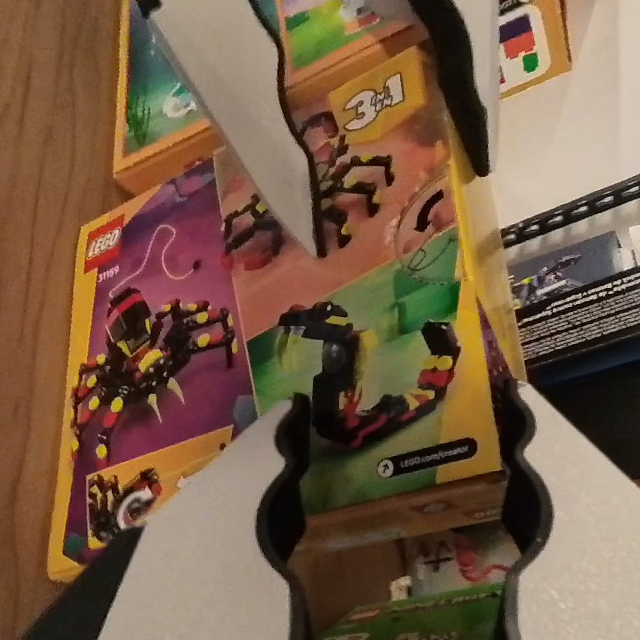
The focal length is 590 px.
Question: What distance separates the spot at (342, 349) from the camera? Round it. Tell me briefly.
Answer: It's roughly 16 cm from the lens.

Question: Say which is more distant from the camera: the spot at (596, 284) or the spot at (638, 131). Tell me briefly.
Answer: The spot at (638, 131) is further away.

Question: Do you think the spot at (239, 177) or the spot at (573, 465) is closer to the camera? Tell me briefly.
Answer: The spot at (573, 465), I think.

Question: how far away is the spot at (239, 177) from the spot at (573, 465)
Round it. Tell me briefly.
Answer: About 16 cm.

